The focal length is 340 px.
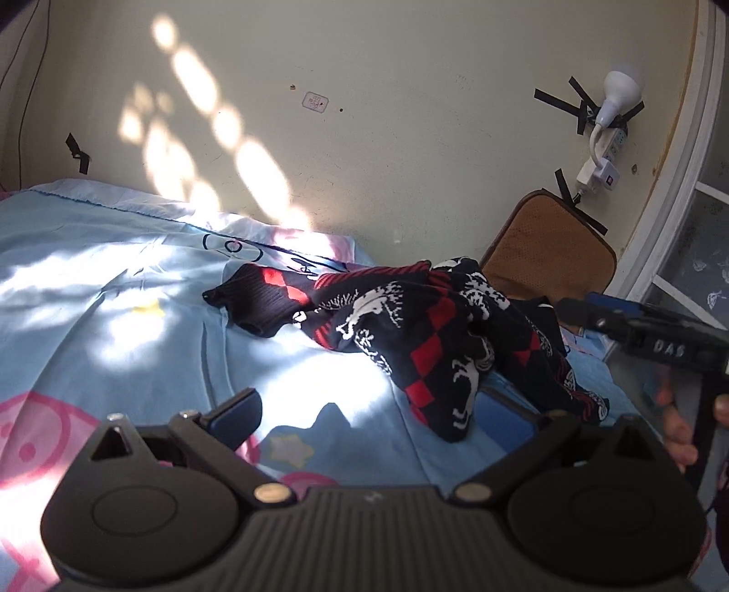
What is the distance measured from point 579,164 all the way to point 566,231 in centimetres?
13.7

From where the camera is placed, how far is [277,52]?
0.35m

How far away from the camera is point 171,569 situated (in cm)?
3.4

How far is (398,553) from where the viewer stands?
4.4cm

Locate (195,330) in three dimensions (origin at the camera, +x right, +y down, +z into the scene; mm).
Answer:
(-134, 14, 233)

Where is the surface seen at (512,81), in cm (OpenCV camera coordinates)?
(22.7, -37.4, 42.3)

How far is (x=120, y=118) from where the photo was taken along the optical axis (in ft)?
1.10

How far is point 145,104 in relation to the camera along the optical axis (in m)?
0.34

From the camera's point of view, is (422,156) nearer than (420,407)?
No

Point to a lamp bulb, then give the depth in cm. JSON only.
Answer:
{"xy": [620, 91], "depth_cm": 37.4}

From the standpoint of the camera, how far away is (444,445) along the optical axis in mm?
237

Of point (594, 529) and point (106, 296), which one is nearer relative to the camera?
point (594, 529)

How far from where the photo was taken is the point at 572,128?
47.7cm

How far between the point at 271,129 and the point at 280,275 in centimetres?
24.5

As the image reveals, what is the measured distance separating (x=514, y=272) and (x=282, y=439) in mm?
529

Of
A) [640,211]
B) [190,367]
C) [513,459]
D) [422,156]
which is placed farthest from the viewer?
[640,211]

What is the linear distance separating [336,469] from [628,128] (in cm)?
80.6

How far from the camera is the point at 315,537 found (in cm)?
4.7
